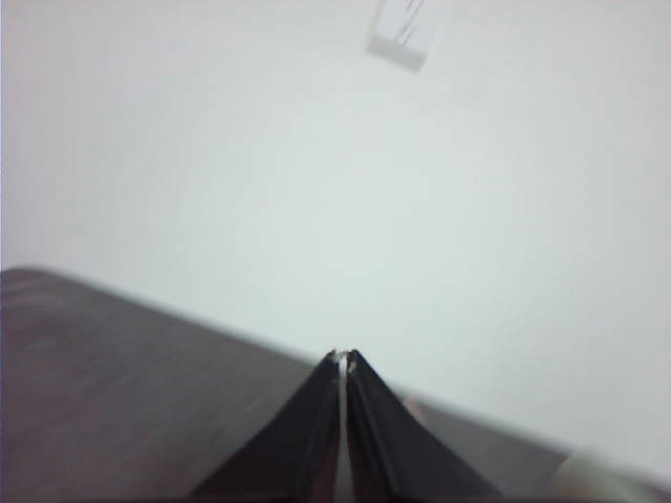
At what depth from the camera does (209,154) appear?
0.698 m

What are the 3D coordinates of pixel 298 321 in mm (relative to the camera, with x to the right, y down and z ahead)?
(-71, 110, 752)

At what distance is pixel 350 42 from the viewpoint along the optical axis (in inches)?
26.43

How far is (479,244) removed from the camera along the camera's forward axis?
2.410ft

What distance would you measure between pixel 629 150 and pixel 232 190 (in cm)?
59.5

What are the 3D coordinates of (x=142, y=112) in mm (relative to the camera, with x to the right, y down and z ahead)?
(-288, -200, 685)

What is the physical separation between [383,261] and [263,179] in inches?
8.66

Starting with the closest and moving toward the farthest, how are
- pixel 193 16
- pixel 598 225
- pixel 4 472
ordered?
pixel 4 472, pixel 193 16, pixel 598 225

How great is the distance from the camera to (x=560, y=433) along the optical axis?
800mm

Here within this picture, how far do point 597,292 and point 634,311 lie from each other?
71 millimetres

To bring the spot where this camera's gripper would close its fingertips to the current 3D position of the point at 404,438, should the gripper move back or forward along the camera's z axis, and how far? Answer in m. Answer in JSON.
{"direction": "back", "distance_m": 0.042}

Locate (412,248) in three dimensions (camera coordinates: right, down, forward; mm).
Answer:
(107, -5, 734)

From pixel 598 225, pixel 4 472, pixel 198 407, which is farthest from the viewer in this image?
pixel 598 225

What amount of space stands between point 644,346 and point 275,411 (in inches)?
23.69

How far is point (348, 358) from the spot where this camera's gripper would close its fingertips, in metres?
0.008

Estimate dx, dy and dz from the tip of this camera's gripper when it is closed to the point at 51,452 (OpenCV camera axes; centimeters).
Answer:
(-23.4, 13.1, 25.9)

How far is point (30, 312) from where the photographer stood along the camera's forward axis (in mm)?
599

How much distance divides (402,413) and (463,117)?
0.668 m

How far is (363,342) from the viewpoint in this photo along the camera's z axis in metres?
0.764

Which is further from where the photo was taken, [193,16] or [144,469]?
[193,16]

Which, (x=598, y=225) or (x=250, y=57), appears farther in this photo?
(x=598, y=225)

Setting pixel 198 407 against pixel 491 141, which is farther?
pixel 491 141

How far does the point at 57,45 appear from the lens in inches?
26.21

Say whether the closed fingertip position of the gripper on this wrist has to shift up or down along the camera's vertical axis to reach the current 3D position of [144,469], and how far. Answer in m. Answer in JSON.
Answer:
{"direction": "down", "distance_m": 0.155}

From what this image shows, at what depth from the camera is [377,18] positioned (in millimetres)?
665

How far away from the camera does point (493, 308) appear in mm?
758

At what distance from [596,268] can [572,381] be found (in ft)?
0.628
